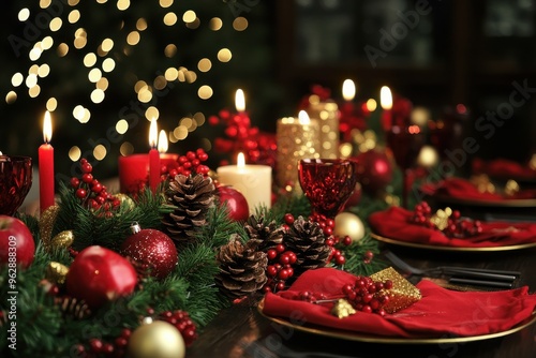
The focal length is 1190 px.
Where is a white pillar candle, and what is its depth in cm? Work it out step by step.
Location: (249, 181)
Endpoints: (225, 165), (270, 198)
Span in the image = √((270 − 225)² + (198 − 165)²) = 56 px
Actual span ≈ 7.9 cm
Depth = focal length × actual span / span in the image = 1190 × 7.9 / 56 = 167.9 cm
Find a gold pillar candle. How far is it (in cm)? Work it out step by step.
Location: (295, 147)
Endpoints: (284, 187), (303, 112)
Span in the image = √((303 − 284)² + (187 − 112)²) = 77 px
Actual span ≈ 12.1 cm
Depth = focal length × actual span / span in the image = 1190 × 12.1 / 77 = 187.0 cm
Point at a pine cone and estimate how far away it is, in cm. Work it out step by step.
Location: (188, 206)
Endpoints: (177, 244), (197, 174)
Span in the image = √((197 − 177)² + (244 − 174)²) = 73 px
Actual span ≈ 9.1 cm
Depth = focal length × actual span / span in the image = 1190 × 9.1 / 73 = 148.3 cm
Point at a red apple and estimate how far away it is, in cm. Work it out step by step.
Location: (100, 277)
Endpoints: (65, 278), (136, 276)
Span in the image = √((136 − 65)² + (278 − 276)²) = 71 px
Actual span ≈ 7.5 cm
Depth = focal length × actual span / span in the image = 1190 × 7.5 / 71 = 125.7 cm
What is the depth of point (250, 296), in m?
1.445
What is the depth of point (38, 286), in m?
1.235
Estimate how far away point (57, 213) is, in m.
1.473
